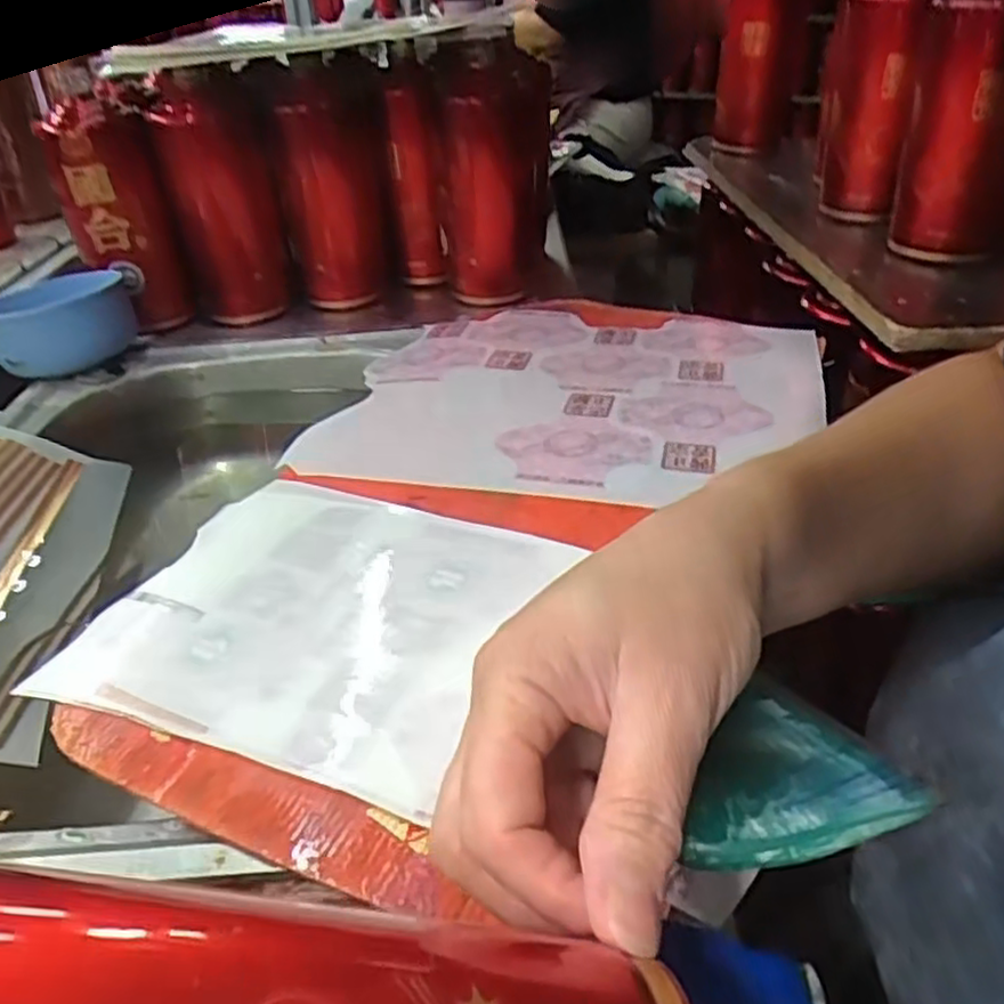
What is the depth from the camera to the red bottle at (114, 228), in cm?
61.9
